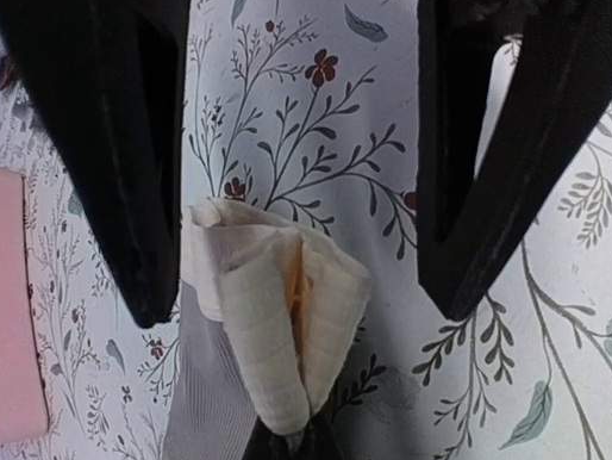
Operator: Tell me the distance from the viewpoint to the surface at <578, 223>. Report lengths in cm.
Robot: approximately 11.6 cm
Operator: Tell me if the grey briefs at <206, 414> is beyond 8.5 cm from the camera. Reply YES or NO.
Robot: YES
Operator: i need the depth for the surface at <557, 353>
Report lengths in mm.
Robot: approximately 115 mm
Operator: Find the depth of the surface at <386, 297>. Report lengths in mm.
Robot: approximately 151 mm
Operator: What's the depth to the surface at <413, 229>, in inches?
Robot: approximately 5.8 in
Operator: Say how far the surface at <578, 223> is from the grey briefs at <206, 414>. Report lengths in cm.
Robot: approximately 19.1 cm
